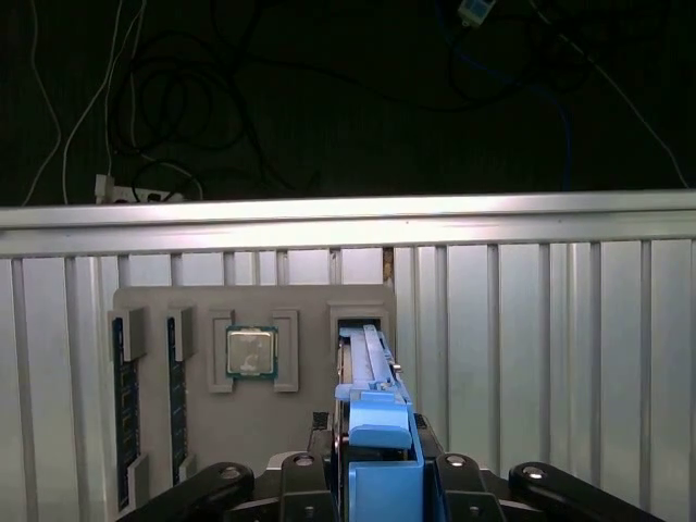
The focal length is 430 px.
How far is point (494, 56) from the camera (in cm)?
114.3
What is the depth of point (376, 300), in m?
0.316
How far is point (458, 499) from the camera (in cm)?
9.2
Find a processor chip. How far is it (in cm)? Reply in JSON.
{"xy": [252, 356], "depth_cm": 30.5}
